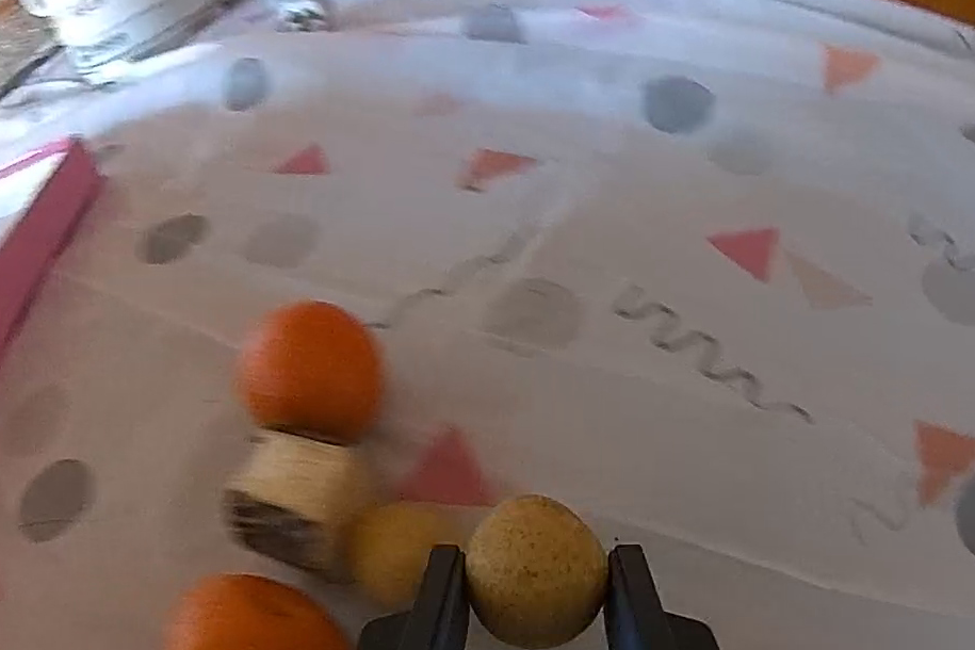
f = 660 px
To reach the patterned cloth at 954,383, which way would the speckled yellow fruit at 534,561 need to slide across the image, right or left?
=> Right.
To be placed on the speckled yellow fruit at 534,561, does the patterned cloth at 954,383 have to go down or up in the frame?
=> Down.
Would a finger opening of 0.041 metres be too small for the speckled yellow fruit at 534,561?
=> Nope.
